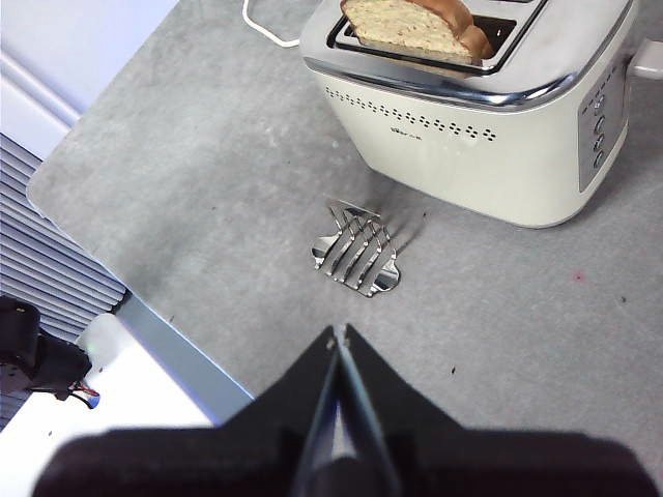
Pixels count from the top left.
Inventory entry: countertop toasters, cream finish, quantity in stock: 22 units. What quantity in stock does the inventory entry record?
22 units
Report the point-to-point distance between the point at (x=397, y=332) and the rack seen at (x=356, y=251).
~10.6 cm
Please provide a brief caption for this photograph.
Bread in a cream toaster beside a metal rack
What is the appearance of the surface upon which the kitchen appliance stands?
A grey, mottled tabletop
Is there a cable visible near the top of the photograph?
Yes, a white one
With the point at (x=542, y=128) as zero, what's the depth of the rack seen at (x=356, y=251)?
~20.0 cm
